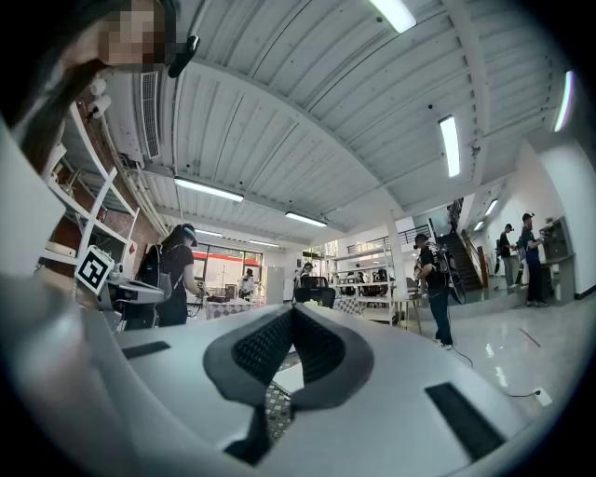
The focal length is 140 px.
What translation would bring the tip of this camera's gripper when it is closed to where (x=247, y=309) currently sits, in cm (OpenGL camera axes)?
(-66.7, -98.7, -165.3)

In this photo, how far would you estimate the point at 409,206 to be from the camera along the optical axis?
303.3 cm

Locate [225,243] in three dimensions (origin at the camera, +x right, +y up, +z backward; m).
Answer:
(-2.700, -0.334, -5.088)

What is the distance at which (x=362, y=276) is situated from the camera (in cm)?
393.1

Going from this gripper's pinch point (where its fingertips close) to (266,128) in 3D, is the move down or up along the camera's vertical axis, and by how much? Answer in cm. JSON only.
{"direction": "up", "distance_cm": 145.2}

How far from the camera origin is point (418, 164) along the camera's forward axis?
1.842 meters

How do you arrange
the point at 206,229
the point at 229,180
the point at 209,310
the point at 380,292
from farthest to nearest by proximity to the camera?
the point at 206,229 → the point at 380,292 → the point at 229,180 → the point at 209,310

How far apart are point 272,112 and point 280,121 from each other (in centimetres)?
16.1

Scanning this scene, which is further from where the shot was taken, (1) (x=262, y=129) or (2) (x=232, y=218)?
(2) (x=232, y=218)

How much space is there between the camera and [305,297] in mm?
1686

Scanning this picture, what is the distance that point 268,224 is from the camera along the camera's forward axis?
4455 mm

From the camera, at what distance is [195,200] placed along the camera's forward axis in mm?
3041

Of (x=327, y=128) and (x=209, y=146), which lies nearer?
(x=327, y=128)

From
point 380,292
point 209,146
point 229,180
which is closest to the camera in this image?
point 209,146

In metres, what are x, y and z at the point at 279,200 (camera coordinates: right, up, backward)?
(-0.371, 0.796, -3.195)

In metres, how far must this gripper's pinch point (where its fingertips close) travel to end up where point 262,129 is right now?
2.111

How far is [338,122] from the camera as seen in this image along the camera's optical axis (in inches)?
57.21

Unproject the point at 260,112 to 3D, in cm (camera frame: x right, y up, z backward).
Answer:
(-42.6, 147.3, -134.0)

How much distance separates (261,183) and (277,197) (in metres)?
0.570

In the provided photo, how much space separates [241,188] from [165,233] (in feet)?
14.155

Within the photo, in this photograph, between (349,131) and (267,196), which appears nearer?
(349,131)

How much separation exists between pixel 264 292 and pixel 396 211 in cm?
541.4

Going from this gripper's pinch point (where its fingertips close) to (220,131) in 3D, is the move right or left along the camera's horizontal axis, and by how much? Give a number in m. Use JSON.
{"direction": "left", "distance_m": 1.026}

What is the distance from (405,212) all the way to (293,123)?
341.2cm

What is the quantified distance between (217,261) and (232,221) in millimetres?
1955

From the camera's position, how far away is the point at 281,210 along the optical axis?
3.239 metres

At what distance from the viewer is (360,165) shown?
1.863 meters
